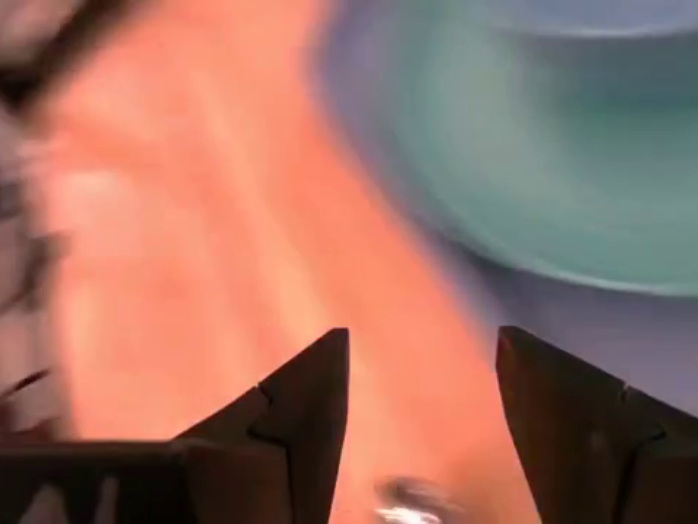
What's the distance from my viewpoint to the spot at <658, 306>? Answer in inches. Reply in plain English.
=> In camera coordinates, the spot at <658, 306> has a depth of 6.9 in.
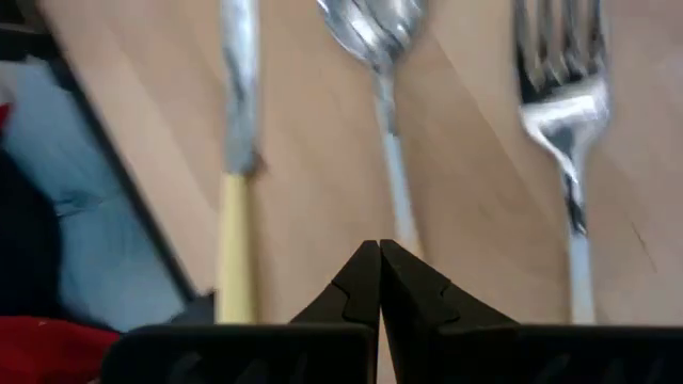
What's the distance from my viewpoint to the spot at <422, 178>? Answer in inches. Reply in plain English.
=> In camera coordinates, the spot at <422, 178> has a depth of 5.2 in.
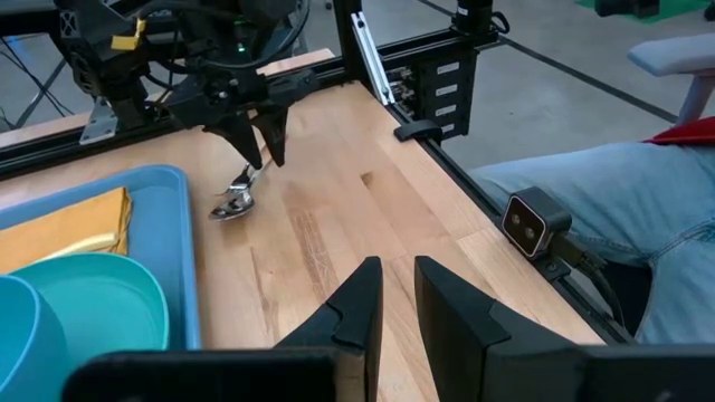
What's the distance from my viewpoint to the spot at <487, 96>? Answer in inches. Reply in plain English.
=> In camera coordinates, the spot at <487, 96> has a depth of 80.7 in.
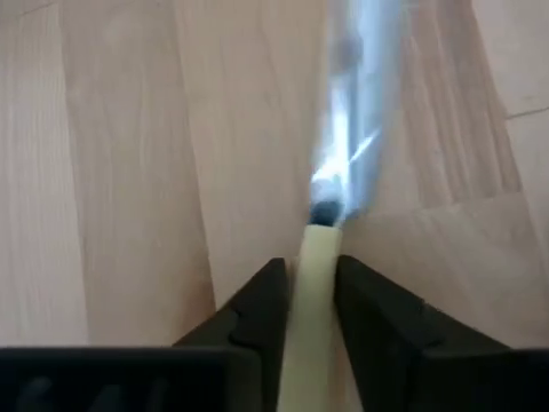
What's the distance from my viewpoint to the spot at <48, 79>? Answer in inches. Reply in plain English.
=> In camera coordinates, the spot at <48, 79> has a depth of 4.6 in.
